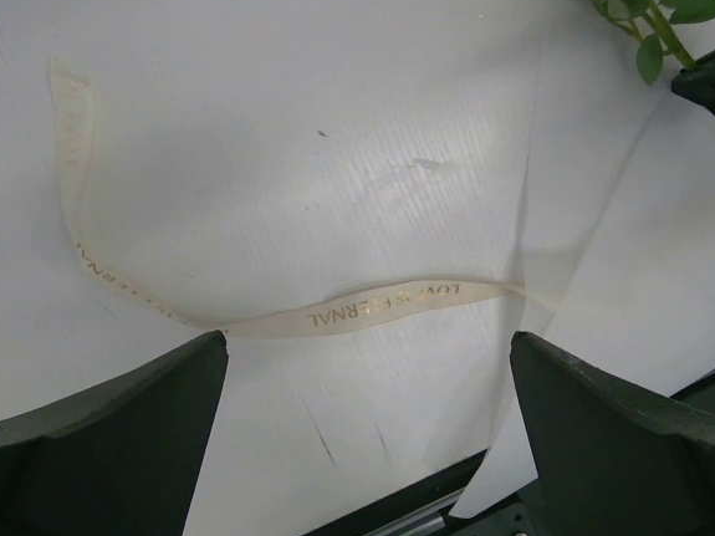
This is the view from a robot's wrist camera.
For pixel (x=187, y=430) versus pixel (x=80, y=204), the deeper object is pixel (x=80, y=204).
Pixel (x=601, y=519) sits 8.7 centimetres from the camera.
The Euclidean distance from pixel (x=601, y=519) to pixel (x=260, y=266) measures 27.4 centimetres.
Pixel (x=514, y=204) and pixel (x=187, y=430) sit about 29.5 centimetres from each other.
